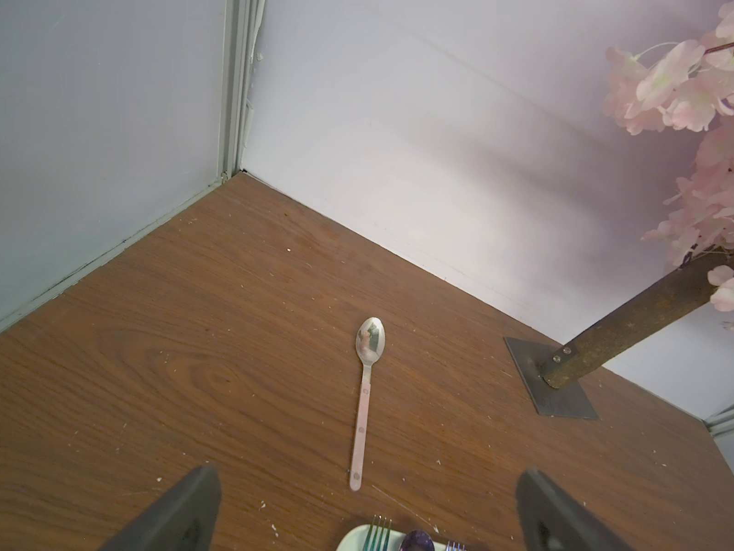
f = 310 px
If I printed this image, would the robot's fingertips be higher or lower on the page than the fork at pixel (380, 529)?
Higher.
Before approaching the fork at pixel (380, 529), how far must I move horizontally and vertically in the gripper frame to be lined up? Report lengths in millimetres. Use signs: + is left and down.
-16, 236
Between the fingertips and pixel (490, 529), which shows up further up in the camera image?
The fingertips.
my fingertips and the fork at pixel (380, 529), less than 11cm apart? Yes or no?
No.
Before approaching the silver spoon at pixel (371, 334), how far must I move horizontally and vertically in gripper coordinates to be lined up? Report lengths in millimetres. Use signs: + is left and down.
-10, 149
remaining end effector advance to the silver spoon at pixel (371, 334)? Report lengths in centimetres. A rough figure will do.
30
